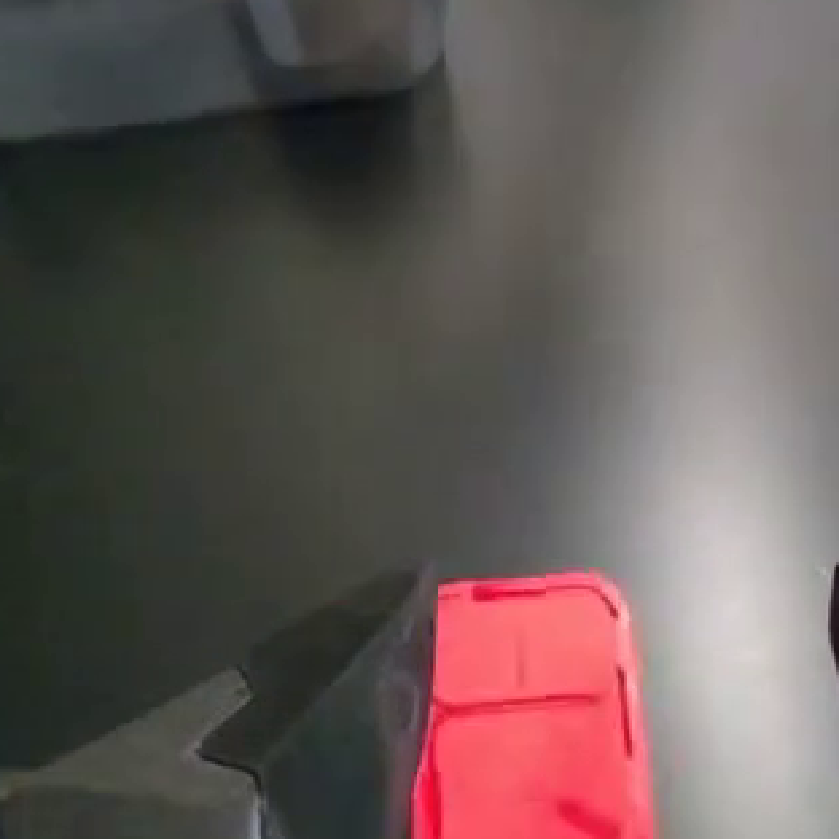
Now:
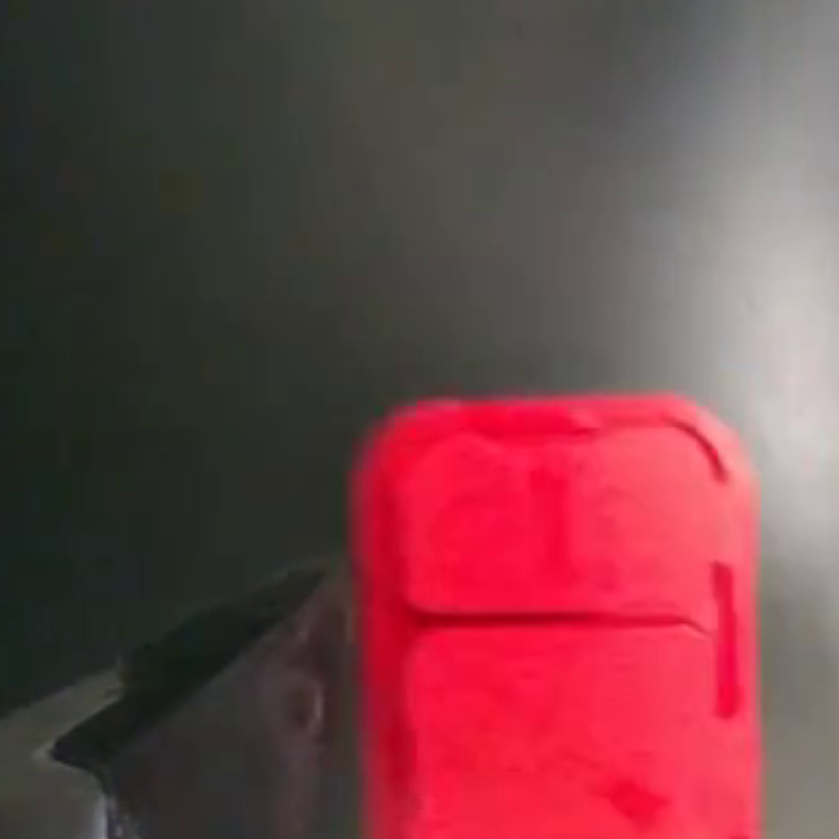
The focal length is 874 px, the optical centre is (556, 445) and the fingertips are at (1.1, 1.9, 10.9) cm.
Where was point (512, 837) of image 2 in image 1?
out of view
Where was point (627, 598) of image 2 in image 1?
[564, 688]
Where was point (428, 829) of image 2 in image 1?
out of view
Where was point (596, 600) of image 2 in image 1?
[547, 690]
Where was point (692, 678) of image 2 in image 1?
[607, 735]
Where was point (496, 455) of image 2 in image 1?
[486, 610]
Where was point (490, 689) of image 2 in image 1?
[487, 749]
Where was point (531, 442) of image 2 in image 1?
[505, 602]
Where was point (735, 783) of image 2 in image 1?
[637, 801]
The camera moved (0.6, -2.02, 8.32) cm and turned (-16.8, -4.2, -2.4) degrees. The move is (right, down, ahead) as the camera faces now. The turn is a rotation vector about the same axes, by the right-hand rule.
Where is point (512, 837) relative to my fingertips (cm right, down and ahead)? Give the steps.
Same point in image 1: out of view, so can't triangulate
Estimated depth: about 9.7 cm
Right of the camera = (x - centre x) * depth / focal length = (512 - 556) * 9.7 / 874 = -0.5 cm
Down from the camera = (y - centre y) * depth / focal length = (837 - 445) * 9.7 / 874 = 4.4 cm
Offset = (right, down, depth) - fingertips = (-0.5, 4.4, 9.7) - (1.1, 1.9, 10.9) = (-1.6, 2.5, -1.2) cm
If I closed now, would that point be between the fingertips? no
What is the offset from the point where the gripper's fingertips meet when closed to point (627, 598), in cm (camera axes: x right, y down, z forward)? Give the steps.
Same point in image 1: (564, 688)
Lens distortion: small
With the camera's turn undone = (564, 688) rotated by (16.8, 4.2, 2.4) degrees = (623, 427)
Disparity in y = 427 - 598 = -171 px
Pixels from centre = 427 - 445 = -18 px
Depth = (focal length * move down - pixels from centre * move ahead) / disparity = (874 * (-2.02) - (-18) * 8.32) / (-171) = (-1765.48 - (-149.76)) / (-171) = -1615.72 / (-171) = 9.4 cm
Right of the camera = (x - centre x) * depth / focal length = (627 - 556) * 9.4 / 874 = 0.8 cm
Down from the camera = (y - centre y) * depth / focal length = (598 - 445) * 9.4 / 874 = 1.6 cm
Offset = (right, down, depth) - fingertips = (0.8, 1.6, 9.4) - (1.1, 1.9, 10.9) = (-0.3, -0.3, -1.5) cm
If I closed now, would that point be between the fingertips? yes
